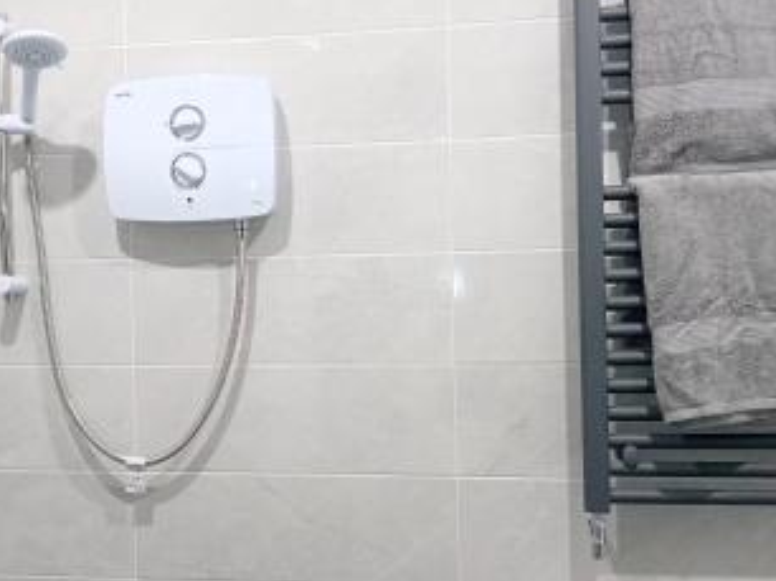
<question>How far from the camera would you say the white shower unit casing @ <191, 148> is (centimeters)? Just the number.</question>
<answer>189.0</answer>
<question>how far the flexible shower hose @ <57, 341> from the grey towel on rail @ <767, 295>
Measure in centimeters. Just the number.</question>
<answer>131.3</answer>
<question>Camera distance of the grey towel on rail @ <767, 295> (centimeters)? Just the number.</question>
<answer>173.9</answer>
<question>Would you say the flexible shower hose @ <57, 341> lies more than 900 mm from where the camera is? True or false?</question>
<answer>True.</answer>
